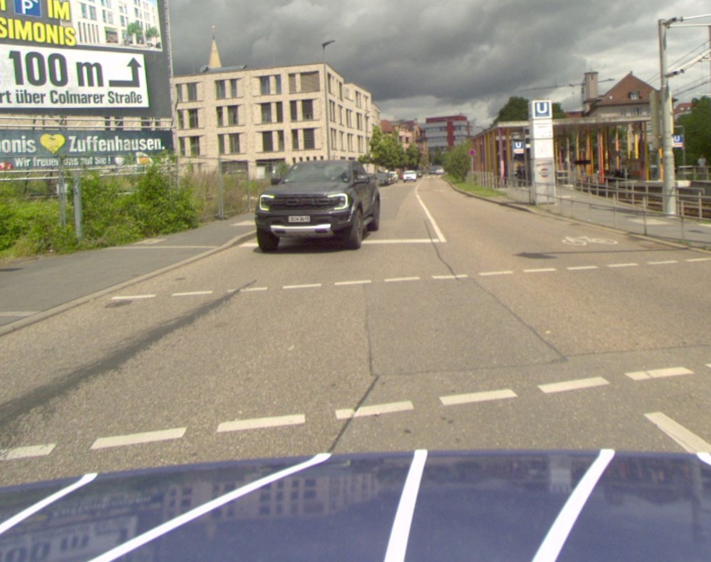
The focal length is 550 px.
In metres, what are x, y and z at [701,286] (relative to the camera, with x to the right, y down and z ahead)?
(4.81, 0.11, 7.26)

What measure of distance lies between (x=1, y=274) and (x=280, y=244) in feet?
15.5

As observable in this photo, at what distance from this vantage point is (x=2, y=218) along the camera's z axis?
39.5ft

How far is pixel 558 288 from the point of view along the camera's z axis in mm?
7509

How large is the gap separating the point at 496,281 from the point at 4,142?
1280cm

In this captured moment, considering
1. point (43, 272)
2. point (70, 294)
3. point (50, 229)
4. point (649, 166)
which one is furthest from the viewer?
point (649, 166)

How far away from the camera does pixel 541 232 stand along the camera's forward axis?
13.6m

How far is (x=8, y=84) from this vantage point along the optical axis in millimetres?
14076

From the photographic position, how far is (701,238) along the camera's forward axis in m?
11.6

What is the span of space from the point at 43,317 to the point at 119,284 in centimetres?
195

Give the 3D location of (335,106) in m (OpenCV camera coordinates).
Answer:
(-2.20, -21.26, 65.74)

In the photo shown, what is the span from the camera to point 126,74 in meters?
15.8

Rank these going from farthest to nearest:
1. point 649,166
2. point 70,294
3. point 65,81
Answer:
1. point 649,166
2. point 65,81
3. point 70,294

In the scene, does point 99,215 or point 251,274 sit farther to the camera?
point 99,215

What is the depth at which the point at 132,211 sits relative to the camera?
1367 centimetres

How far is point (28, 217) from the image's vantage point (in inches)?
471

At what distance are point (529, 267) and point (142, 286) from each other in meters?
6.12

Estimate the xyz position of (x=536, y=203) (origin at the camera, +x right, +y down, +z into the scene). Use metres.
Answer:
(6.98, -2.94, 20.23)

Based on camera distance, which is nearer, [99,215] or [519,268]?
[519,268]

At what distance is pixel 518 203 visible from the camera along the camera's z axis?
74.9 ft

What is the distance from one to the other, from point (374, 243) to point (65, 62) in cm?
970

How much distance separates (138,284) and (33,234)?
4373mm
